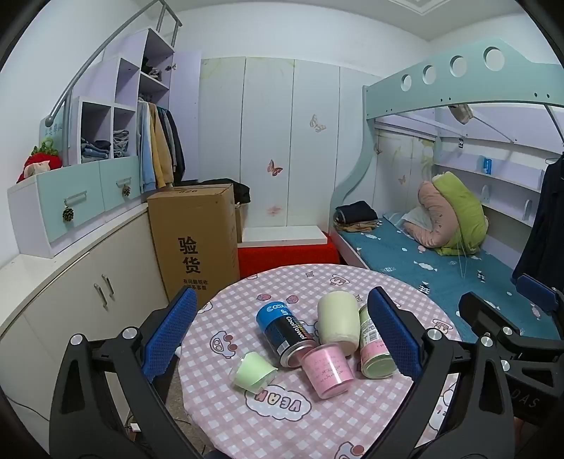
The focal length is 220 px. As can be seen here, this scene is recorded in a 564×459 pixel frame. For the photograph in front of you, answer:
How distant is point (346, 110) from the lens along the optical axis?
156.1 cm

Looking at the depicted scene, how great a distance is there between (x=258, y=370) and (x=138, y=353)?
0.766 ft

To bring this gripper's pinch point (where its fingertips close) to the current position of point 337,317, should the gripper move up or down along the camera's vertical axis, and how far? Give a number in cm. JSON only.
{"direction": "down", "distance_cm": 11.1}

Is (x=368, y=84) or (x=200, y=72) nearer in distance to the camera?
(x=200, y=72)

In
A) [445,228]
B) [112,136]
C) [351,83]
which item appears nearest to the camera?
[112,136]

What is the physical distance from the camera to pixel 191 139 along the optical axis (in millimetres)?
1456

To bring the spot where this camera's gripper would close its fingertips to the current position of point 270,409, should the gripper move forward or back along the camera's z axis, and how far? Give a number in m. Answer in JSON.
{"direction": "forward", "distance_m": 0.090}

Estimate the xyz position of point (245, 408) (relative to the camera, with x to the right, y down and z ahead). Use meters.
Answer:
(-0.051, 0.251, 0.219)

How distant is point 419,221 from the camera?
1448mm

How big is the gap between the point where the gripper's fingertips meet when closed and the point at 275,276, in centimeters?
44.1

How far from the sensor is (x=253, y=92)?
144.6cm

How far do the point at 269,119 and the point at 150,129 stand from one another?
89.8cm

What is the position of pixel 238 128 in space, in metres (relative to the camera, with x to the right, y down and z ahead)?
(-0.335, -0.763, 1.534)

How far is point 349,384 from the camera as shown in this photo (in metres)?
0.227

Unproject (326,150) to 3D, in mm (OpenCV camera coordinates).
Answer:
(365, -628, 1666)

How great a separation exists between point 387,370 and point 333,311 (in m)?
0.137

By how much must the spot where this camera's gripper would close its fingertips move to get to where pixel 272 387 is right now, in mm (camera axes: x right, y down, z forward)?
(-14, 203, 129)

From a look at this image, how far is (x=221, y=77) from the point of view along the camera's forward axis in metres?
1.366

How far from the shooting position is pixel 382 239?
1.472m

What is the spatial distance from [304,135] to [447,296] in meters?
1.488

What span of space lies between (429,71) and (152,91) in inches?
73.68

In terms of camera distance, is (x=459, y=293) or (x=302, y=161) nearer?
(x=459, y=293)

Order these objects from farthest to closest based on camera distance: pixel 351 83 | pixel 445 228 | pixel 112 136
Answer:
pixel 351 83, pixel 445 228, pixel 112 136

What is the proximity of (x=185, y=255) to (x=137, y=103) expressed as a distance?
3.126 feet

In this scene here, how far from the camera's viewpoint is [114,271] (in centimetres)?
68.3

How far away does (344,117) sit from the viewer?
1.584m

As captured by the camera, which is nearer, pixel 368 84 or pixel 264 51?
pixel 264 51
